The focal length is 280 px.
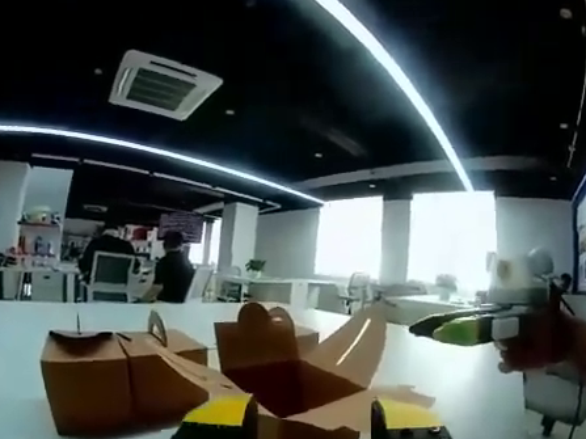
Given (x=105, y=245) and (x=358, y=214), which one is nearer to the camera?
(x=105, y=245)

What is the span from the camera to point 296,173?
4918 mm

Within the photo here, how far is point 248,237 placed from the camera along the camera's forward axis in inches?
239.30

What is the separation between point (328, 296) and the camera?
15.203 ft

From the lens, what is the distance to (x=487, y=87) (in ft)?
6.438

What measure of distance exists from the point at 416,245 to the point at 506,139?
7.971ft

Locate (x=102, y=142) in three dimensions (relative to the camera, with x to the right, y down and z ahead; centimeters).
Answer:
(-269.3, -124.9, 318.5)

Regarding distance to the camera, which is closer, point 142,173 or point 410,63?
point 410,63

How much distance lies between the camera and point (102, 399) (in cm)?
18.1

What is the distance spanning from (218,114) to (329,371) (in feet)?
10.878

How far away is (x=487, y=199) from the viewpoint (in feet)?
12.369

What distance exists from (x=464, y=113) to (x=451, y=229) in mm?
2251

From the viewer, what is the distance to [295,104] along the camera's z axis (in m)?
2.905

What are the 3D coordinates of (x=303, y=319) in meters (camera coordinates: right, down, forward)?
(0.038, 0.367, 0.976)

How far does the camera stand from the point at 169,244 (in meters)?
2.483

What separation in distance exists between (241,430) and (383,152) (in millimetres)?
4126

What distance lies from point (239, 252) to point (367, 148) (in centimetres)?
346.2

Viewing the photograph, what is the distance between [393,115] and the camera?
2900 millimetres

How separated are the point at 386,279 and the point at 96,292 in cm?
434.9

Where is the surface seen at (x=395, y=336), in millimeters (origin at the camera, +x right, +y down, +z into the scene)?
(312, 346, 745)

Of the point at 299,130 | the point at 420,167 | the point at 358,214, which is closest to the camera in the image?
the point at 299,130

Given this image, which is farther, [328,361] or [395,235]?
[395,235]

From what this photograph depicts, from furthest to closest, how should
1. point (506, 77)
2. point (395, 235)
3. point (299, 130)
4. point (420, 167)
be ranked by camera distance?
point (395, 235) → point (420, 167) → point (299, 130) → point (506, 77)
